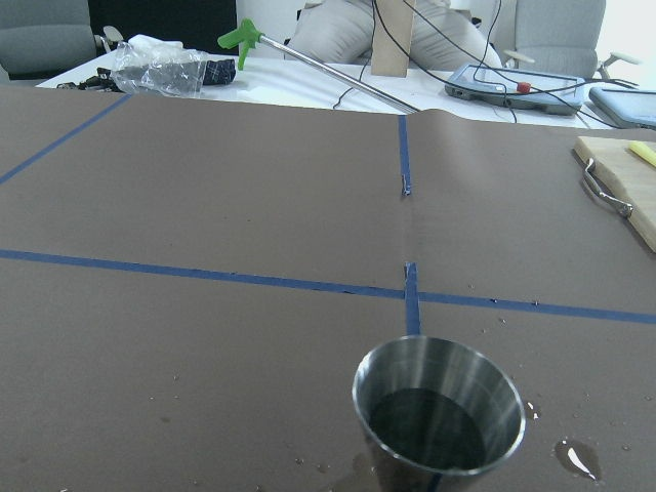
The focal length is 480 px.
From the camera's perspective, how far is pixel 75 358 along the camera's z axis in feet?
0.959

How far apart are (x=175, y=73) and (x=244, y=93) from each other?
5.53 inches

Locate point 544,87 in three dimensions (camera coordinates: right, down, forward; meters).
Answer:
(0.493, -0.367, 1.085)

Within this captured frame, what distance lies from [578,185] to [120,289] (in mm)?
467

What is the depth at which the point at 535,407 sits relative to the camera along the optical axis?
0.274 meters

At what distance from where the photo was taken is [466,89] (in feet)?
3.550

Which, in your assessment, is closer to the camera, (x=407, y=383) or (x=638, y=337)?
(x=407, y=383)

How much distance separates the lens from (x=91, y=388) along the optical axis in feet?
0.898

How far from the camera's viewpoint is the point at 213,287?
35.3 cm

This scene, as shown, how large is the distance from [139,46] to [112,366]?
3.281 feet

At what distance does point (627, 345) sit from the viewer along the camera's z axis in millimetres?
318

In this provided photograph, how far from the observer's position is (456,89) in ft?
3.619

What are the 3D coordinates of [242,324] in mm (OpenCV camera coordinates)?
(-58, 51, 322)

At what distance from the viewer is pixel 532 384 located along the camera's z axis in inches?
11.35

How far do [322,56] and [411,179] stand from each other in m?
1.033

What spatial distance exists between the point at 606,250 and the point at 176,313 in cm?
35.8

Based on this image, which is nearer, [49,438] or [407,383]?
[407,383]

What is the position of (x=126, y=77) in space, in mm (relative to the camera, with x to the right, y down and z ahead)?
(-393, -334, 927)

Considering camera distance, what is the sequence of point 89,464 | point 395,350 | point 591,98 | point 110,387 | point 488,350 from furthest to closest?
point 591,98, point 488,350, point 110,387, point 89,464, point 395,350

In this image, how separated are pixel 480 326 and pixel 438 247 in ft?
0.319

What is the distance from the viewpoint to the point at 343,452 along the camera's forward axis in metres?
0.246

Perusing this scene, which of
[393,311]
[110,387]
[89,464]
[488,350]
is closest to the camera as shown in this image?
[89,464]
